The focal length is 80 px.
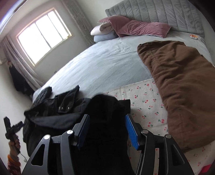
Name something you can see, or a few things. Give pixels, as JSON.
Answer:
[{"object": "brown folded fleece garment", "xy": [181, 87]}]

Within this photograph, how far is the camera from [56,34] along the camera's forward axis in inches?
60.81

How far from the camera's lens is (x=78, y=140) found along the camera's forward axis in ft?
0.216

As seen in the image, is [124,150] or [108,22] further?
[108,22]

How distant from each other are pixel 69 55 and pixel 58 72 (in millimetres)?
1160

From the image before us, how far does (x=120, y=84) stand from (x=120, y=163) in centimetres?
29.7

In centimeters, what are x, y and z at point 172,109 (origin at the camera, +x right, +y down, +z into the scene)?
(16.4, 4.0, 16.3)

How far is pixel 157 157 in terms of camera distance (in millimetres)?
132

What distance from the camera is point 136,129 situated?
0.261 feet

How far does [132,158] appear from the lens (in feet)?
0.517

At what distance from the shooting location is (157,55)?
320 mm

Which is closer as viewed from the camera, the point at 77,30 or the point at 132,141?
the point at 132,141

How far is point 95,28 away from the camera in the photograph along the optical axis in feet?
3.513

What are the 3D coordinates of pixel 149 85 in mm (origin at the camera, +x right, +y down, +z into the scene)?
(158, -31, 286)

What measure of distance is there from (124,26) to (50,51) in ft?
6.348

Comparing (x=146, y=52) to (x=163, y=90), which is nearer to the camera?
(x=163, y=90)

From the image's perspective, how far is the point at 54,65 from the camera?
1826 millimetres

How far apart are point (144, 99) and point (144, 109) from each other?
0.122 ft
